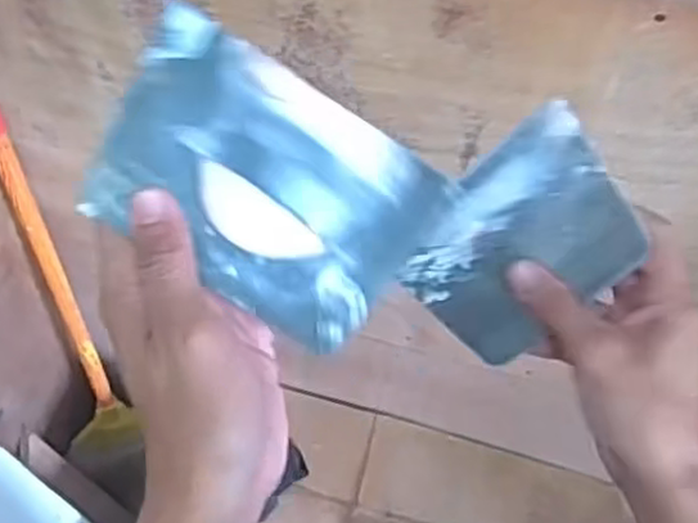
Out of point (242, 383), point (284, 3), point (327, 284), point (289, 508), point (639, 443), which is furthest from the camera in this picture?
point (289, 508)

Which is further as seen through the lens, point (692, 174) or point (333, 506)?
point (333, 506)

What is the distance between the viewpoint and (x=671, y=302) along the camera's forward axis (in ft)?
1.384

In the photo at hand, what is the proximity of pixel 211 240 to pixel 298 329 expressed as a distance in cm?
5.1

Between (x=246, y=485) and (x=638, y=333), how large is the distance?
0.220 meters

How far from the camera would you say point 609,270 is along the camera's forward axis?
0.444 m

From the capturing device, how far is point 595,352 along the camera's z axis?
416 mm

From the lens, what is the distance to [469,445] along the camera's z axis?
1313mm

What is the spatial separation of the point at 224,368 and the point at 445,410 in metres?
1.034

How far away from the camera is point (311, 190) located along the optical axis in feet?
1.166

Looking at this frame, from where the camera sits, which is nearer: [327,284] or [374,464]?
[327,284]

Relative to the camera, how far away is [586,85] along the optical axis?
667mm

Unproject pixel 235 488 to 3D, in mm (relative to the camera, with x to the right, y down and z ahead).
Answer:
(-42, 85, 315)

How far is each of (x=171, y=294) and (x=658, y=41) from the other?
18.14 inches

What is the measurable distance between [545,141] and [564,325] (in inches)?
3.87

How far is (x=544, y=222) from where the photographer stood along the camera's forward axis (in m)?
0.452

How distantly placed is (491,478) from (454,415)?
0.112 meters

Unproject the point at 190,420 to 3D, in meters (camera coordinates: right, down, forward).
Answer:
(-0.058, 0.058, 0.309)

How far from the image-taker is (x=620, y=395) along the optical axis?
0.409 meters

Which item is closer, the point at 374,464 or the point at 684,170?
the point at 684,170

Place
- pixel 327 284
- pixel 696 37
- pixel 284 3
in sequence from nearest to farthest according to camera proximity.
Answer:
pixel 327 284, pixel 696 37, pixel 284 3

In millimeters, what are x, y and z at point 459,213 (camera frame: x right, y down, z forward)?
(61, -26, 463)

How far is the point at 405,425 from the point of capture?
1.291 meters
